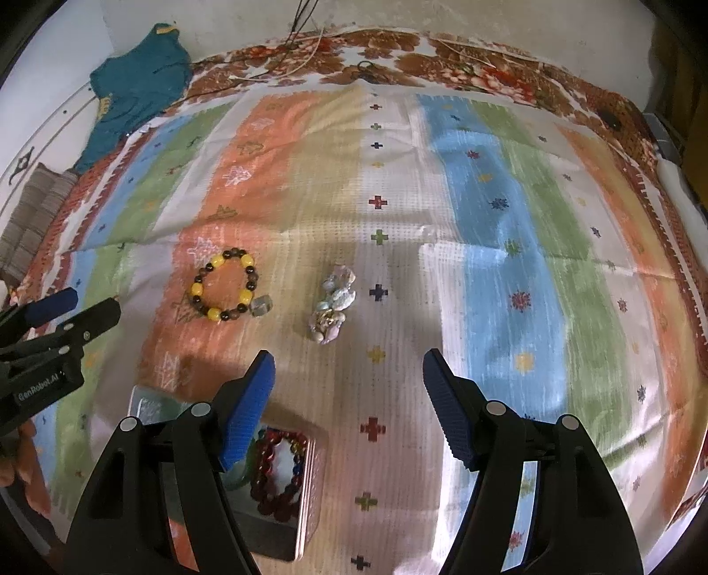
(1) How far off is the open metal tin near column 305, row 500 from whoever took this picture, in centimeters?
Solution: 15.7 cm.
(2) Is the spot at pixel column 387, row 489 in front of the spot at pixel column 143, row 186, as seen from the camera? Answer yes or no.
Solution: Yes.
(3) Compared with the spot at pixel column 141, row 366, is the spot at pixel column 279, row 80 farther from the camera? Answer yes or no.
Solution: Yes.
(4) Quick one: depth of the spot at pixel column 479, row 383, in centimeters?
Solution: 20.0 cm.
(5) What depth does the camera see the spot at pixel column 467, row 426 at, in centimeters?
Solution: 7.1 cm.
(6) What is the direct line distance between the spot at pixel column 467, row 426 and the spot at pixel column 360, row 465, in centimeters?
Solution: 13.5 cm.
(7) What is the Euclidean distance between the open metal tin near column 305, row 500 and the spot at pixel column 143, row 186, in centimeters?
Solution: 50.4 cm.
